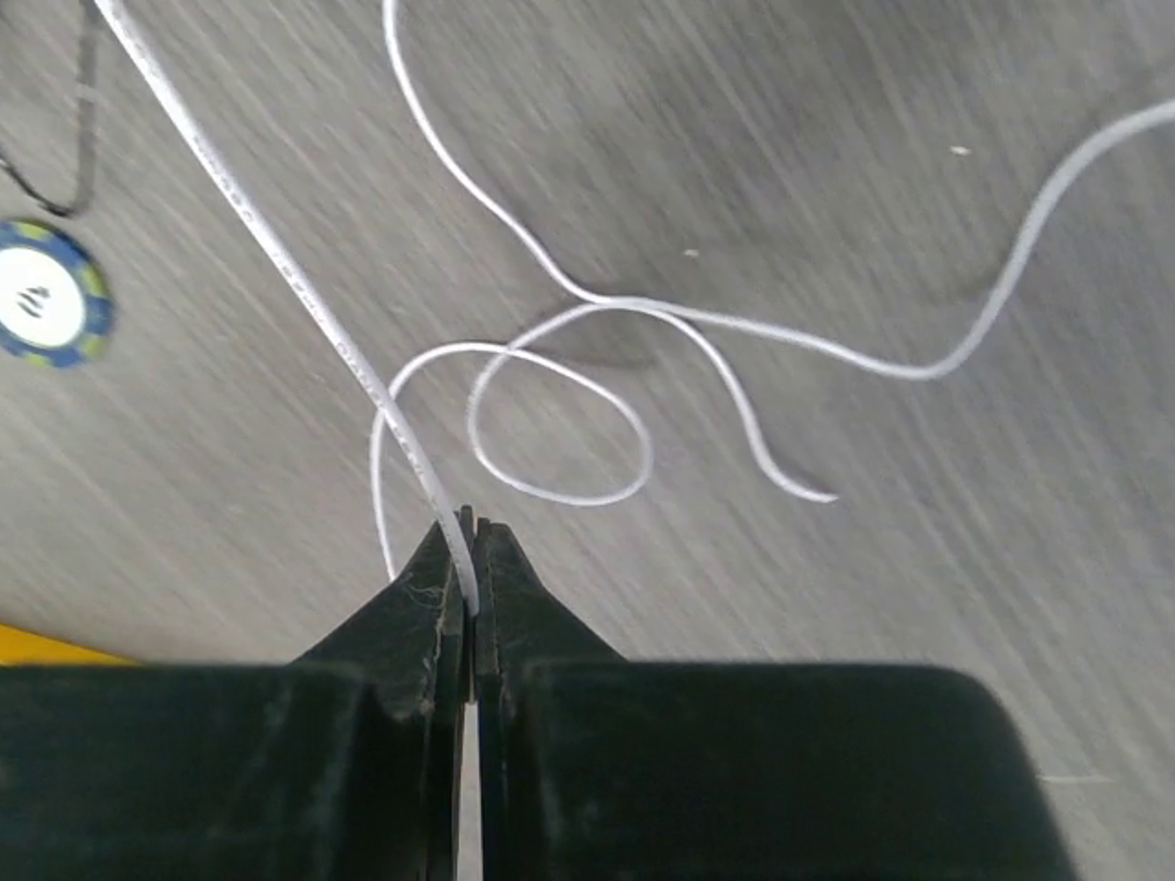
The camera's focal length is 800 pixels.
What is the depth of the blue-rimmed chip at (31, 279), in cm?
19.5
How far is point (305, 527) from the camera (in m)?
0.233
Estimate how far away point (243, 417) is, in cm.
21.9
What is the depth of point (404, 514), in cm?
22.7
